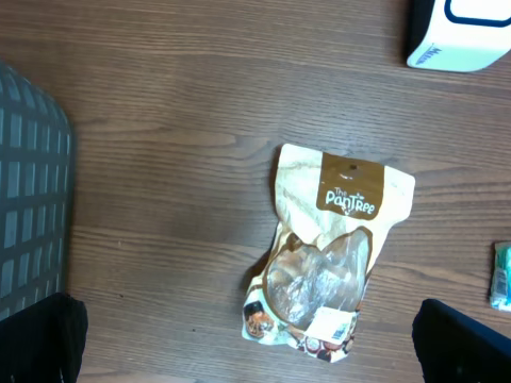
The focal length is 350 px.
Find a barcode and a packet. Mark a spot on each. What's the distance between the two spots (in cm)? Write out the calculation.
Barcode: at (336, 336), depth ≈ 37.2 cm
Packet: at (344, 197), depth ≈ 35.2 cm
Difference in the image plane ≈ 15.1 cm
Depth difference = 37.2 − 35.2 = 2.0 cm
Straight-line distance = √(difference in the image plane² + depth difference²) = √(15.1² + 2.0²) = 15.2 cm
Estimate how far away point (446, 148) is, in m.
0.397
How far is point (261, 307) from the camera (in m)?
0.362
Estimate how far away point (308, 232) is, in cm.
36.7
